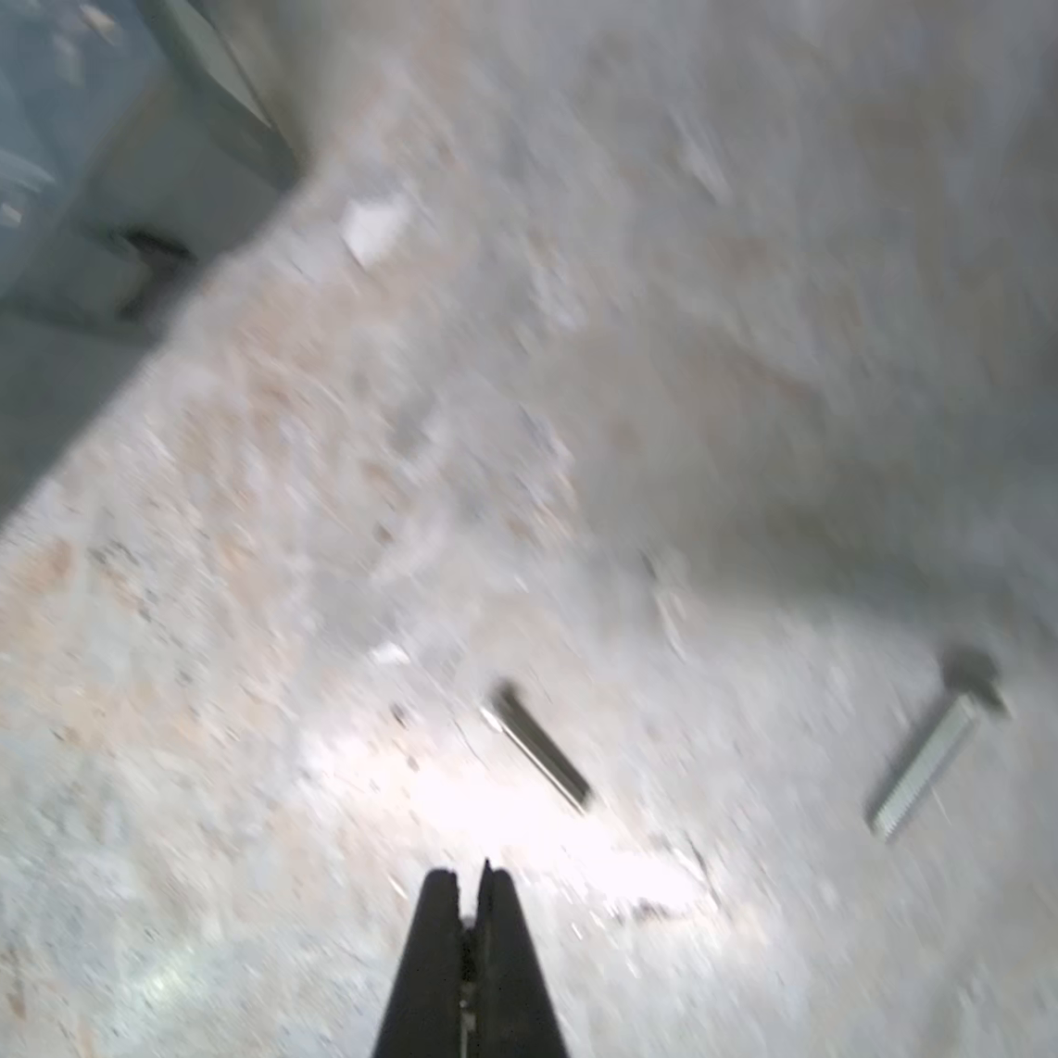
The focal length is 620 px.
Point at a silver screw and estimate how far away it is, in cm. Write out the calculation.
Location: (968, 700)
Edges: (910, 814), (989, 660)
Size in pixels = sqrt((989 - 910)^2 + (814 - 660)^2) = 173 px
Actual size ≈ 3.5 cm
Distance from the camera = focal length * actual size / size in pixels = 620 * 3.5 / 173 = 12.5 cm
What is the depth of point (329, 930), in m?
0.198
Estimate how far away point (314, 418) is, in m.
0.182
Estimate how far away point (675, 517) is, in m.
0.148
